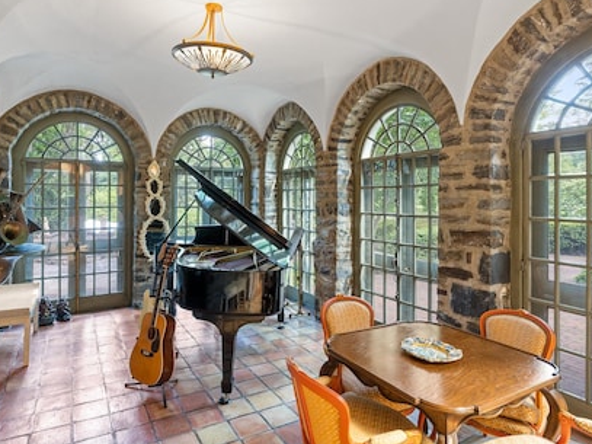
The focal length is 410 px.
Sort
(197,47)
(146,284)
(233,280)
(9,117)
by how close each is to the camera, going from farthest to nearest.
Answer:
(146,284), (9,117), (233,280), (197,47)

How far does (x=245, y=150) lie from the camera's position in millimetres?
6413

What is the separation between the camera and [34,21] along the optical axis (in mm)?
2973

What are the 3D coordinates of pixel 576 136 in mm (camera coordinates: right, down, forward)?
(1908, -592, 2815)

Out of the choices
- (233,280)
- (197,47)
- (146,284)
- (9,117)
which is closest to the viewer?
(197,47)

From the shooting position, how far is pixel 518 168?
3.13 metres

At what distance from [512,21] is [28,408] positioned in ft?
14.4

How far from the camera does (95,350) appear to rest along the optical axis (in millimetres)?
4083

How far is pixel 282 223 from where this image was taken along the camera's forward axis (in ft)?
20.8

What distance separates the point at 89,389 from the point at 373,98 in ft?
12.3

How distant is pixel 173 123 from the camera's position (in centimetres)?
558

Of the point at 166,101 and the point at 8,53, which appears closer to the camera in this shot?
the point at 8,53

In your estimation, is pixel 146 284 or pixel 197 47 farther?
pixel 146 284

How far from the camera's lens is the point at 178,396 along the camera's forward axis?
320 cm

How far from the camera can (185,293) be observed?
3.21 meters

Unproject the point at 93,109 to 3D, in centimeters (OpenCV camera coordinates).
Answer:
(-260, -145, 511)

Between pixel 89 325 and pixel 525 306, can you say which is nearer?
pixel 525 306

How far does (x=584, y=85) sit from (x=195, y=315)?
3.24 metres

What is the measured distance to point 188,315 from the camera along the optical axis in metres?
5.22

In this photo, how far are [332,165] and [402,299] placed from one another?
1.67 m

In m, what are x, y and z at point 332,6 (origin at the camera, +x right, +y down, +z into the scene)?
(0.27, -1.61, 2.97)

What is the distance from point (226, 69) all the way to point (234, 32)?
0.76m

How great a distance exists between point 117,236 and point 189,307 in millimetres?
2994
